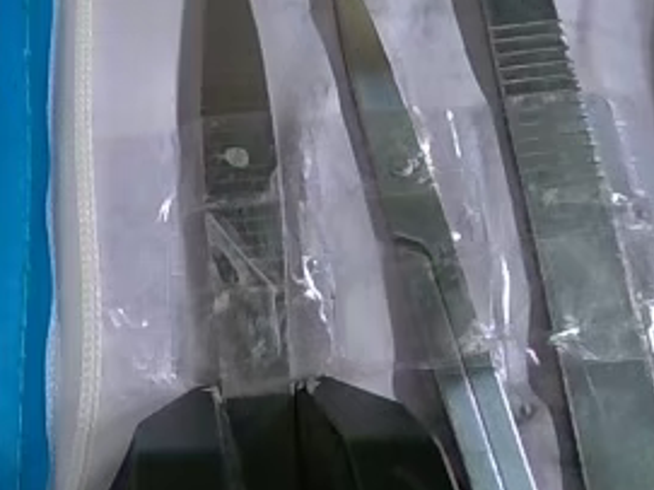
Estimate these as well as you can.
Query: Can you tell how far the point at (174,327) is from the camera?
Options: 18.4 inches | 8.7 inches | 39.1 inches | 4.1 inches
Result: 4.1 inches
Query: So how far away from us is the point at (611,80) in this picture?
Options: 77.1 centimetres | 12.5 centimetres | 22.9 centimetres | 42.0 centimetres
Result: 12.5 centimetres
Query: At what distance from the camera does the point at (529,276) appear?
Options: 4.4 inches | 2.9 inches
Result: 4.4 inches
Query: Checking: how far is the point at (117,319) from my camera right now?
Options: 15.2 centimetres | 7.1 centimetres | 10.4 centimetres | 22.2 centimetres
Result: 10.4 centimetres
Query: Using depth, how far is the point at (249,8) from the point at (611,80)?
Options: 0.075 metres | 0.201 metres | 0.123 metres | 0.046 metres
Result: 0.046 metres
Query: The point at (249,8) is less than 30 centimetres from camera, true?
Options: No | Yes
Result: Yes
